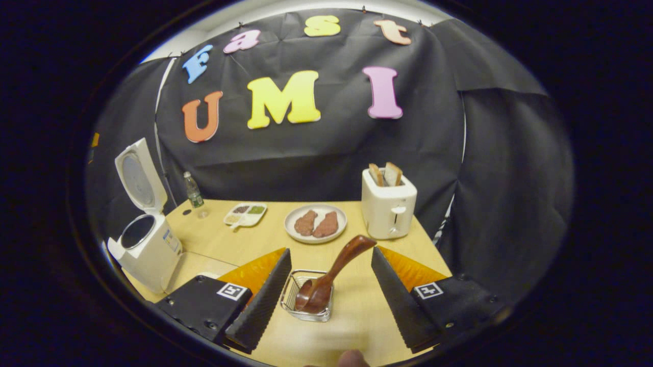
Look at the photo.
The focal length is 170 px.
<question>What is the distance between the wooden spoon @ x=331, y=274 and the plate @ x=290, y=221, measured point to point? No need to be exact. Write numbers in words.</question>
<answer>thirty-five centimetres</answer>
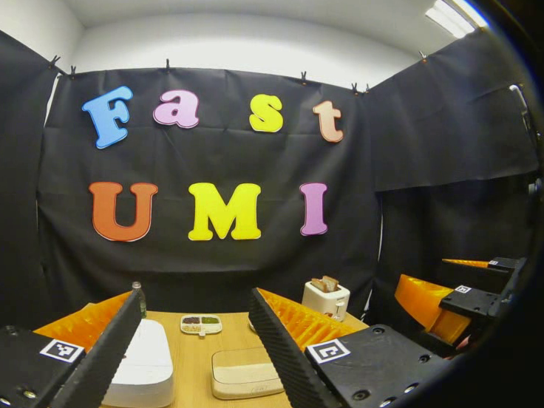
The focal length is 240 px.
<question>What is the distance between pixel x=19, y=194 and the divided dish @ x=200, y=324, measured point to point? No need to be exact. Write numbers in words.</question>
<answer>ninety-five centimetres</answer>
